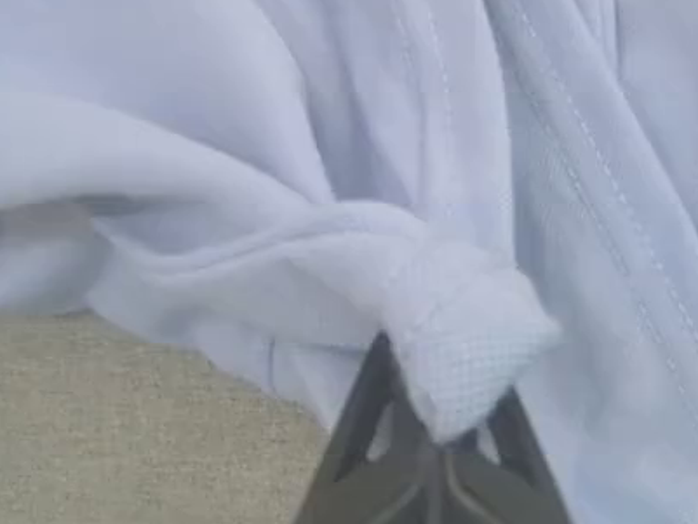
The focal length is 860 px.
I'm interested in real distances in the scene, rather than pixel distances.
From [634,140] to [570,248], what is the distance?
24mm

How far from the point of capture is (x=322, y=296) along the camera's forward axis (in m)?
0.130

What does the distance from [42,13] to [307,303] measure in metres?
0.110

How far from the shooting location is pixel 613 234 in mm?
160

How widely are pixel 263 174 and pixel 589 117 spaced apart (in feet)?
0.206

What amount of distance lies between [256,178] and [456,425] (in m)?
0.078

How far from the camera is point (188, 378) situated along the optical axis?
22.2cm

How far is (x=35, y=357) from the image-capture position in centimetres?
25.1

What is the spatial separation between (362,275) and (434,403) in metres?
0.027

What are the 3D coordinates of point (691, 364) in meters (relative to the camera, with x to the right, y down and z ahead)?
(0.063, 0.019, 0.154)

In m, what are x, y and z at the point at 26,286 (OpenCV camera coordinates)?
(-0.081, 0.006, 0.224)

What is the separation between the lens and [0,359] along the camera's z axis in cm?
25.8

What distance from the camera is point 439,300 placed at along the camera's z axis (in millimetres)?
97

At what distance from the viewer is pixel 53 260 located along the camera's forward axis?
0.214 m

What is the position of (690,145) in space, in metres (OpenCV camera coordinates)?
(0.065, -0.022, 0.160)

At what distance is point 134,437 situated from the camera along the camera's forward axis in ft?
0.755

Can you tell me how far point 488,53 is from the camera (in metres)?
0.153

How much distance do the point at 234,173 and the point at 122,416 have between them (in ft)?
0.344
